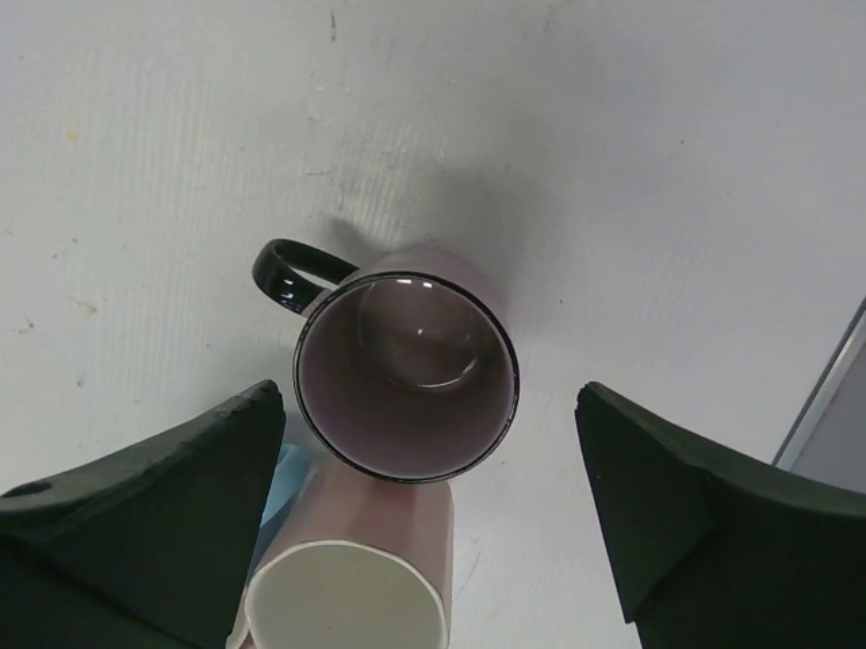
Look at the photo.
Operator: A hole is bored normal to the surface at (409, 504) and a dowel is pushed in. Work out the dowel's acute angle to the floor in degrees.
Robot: 3
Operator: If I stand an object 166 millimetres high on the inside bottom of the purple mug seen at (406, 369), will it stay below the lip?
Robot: no
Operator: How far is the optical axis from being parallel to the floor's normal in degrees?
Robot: 17
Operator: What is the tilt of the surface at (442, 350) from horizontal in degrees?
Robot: 1
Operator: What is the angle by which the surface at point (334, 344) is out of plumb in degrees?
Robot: 1
